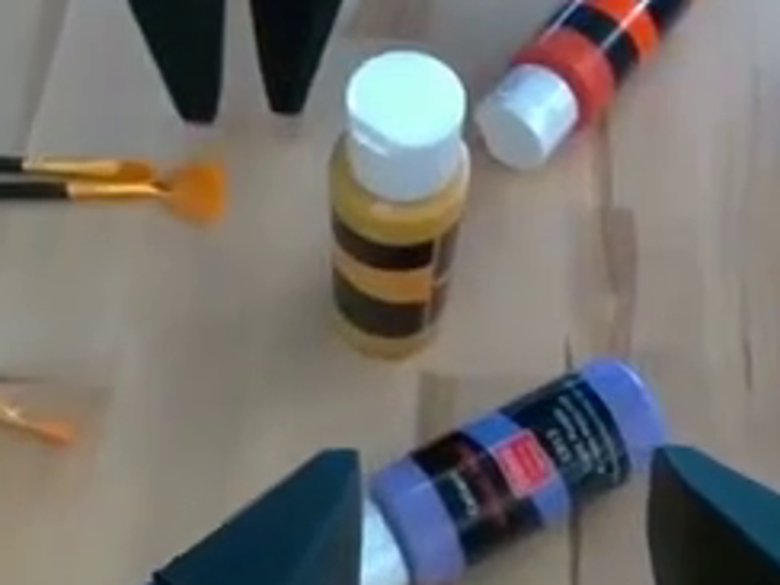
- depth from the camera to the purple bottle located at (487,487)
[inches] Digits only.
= 10.2
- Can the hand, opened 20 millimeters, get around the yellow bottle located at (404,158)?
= No.
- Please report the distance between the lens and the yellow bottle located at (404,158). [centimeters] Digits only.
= 22.9
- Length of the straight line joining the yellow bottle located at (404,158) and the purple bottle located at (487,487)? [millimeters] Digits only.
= 85
